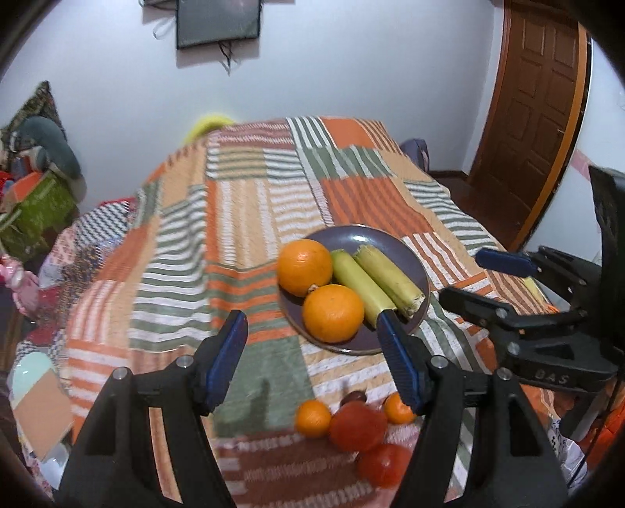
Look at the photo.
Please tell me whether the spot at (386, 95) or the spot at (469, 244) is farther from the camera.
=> The spot at (386, 95)
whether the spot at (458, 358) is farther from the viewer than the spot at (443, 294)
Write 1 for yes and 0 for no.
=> 1
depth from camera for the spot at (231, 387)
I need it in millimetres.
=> 209 millimetres
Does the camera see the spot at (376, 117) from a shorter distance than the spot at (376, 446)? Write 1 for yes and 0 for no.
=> 0
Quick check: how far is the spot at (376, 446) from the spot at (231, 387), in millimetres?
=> 152 millimetres
